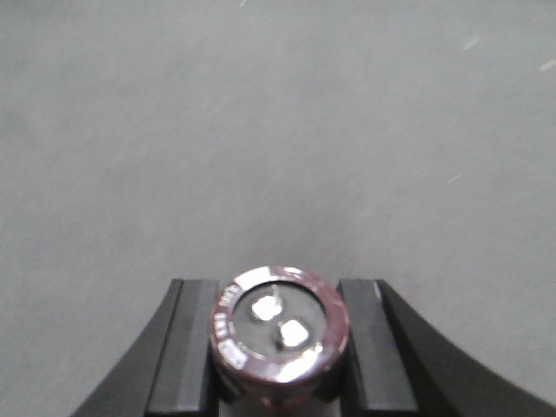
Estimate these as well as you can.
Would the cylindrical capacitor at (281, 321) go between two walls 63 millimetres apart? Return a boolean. true
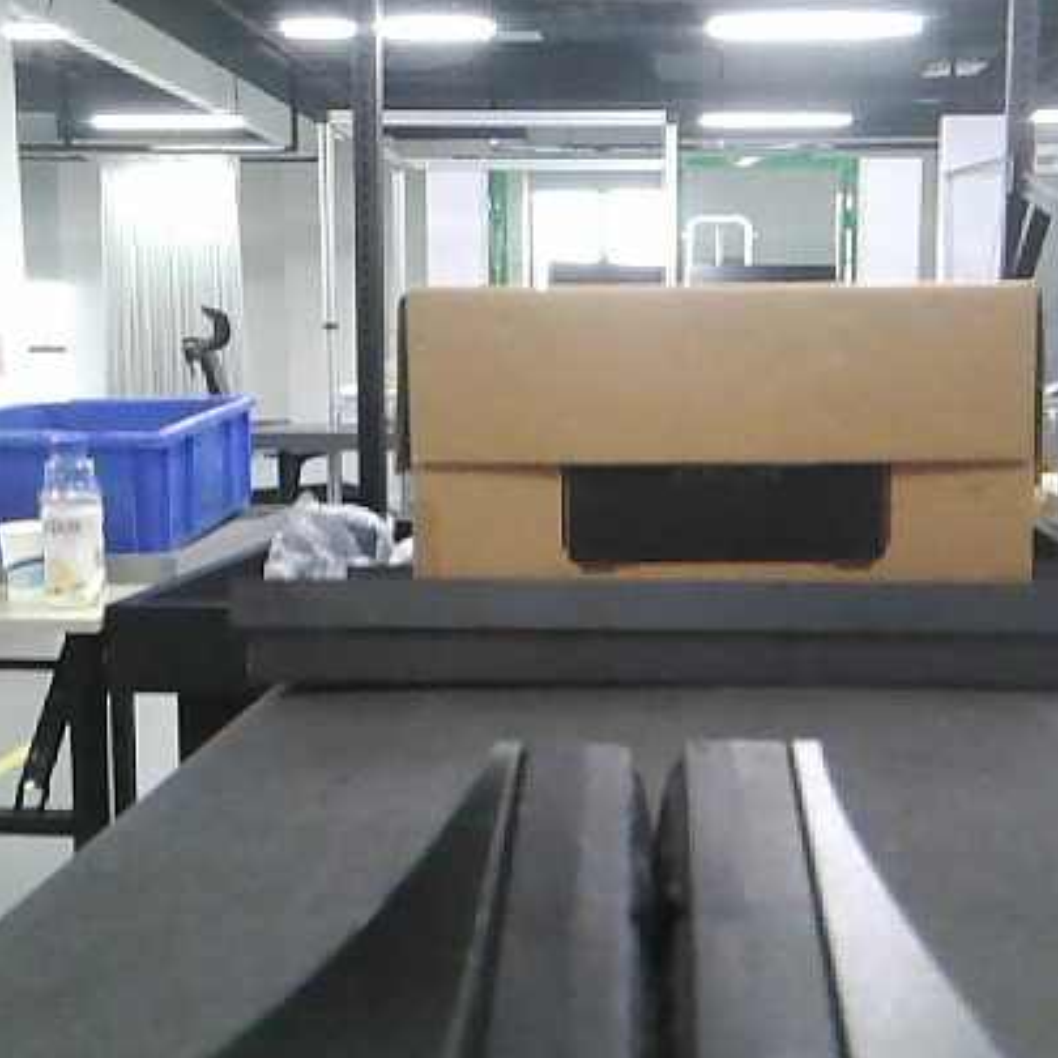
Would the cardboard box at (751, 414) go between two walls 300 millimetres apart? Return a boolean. true
